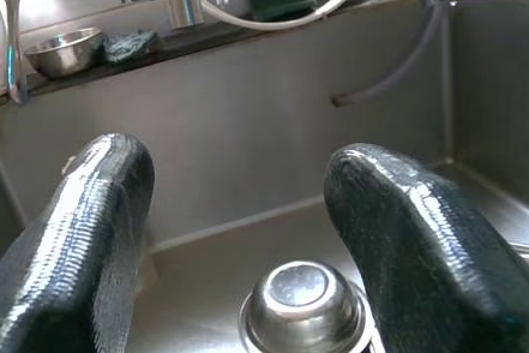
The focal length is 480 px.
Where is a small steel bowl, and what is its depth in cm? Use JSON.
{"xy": [70, 53], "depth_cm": 48.3}
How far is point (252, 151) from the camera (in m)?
0.55
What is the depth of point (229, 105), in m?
0.53
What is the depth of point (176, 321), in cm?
47.4
